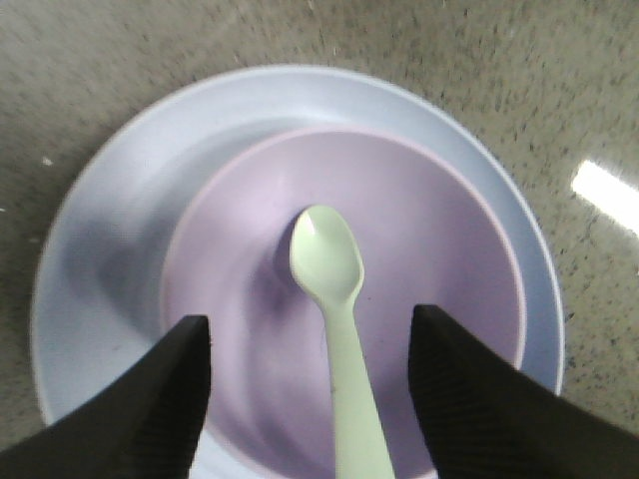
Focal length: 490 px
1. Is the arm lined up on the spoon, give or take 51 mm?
Yes.
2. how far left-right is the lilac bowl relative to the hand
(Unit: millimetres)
56 mm to the right.
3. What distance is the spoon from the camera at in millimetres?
219 mm.
